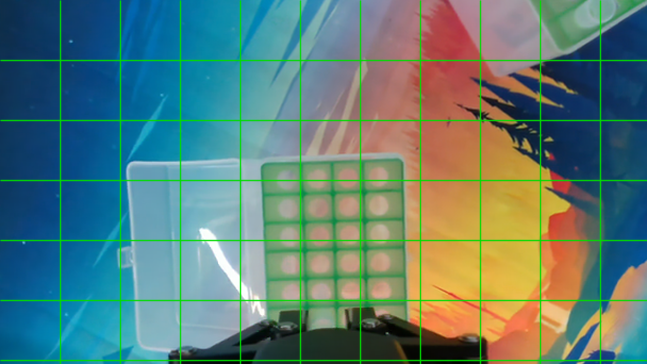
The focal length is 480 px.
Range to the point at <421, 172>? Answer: 41.3 cm
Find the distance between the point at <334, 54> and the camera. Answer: 40.9 cm
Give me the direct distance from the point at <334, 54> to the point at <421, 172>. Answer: 12.5 cm
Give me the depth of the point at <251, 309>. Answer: 42.3 cm
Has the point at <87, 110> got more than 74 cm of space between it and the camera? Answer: no
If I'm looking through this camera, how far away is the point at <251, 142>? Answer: 41.6 cm
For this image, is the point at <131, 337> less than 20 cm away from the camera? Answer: no
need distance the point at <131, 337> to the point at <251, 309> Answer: 11.0 cm
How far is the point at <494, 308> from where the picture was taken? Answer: 41.7 cm
